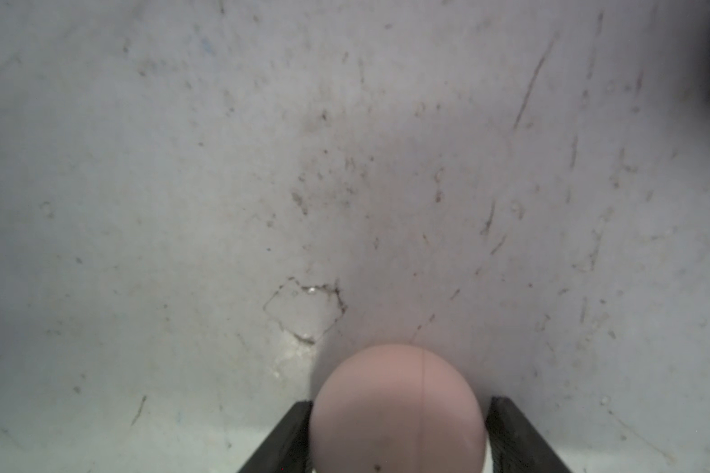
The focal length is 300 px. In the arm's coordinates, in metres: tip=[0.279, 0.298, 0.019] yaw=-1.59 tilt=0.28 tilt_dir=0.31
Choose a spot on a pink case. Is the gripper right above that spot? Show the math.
Pink case: pixel (398, 429)
Where the gripper would land: (400, 416)
Offset right in the picture ~ 0.001 m
Offset up in the picture ~ 0.011 m (measured parallel to the ground, though from here the point appears below the landing spot)
Picture right, in the arm's axes = (cos(yaw), sin(yaw)) = (cos(-1.59), sin(-1.59)) = (-0.019, -1.000)
Picture up, in the arm's axes = (-sin(yaw), cos(yaw)) = (1.000, -0.019)
Move = offset right * picture right + offset up * picture up = 0.001 * (-0.019, -1.000) + 0.011 * (1.000, -0.019) = (0.011, -0.001) m
Target = tip + move = (0.279, 0.298) + (0.011, -0.001) = (0.290, 0.297) m
Distance to move = sqrt(0.011**2 + (-0.001)**2) = 0.011 m
Lined up (within 0.02 m)? 0.011 < 0.02, so yes
